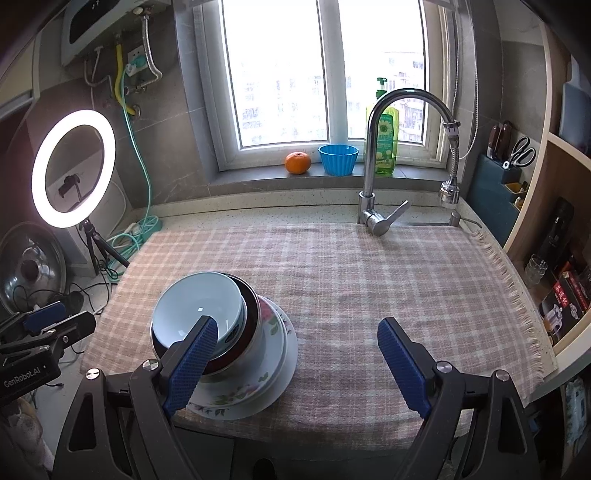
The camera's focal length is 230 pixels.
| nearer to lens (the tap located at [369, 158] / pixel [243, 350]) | pixel [243, 350] |
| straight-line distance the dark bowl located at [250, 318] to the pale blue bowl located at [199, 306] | 7 centimetres |
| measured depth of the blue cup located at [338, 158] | 55 centimetres |
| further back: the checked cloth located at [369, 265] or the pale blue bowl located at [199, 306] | the checked cloth |
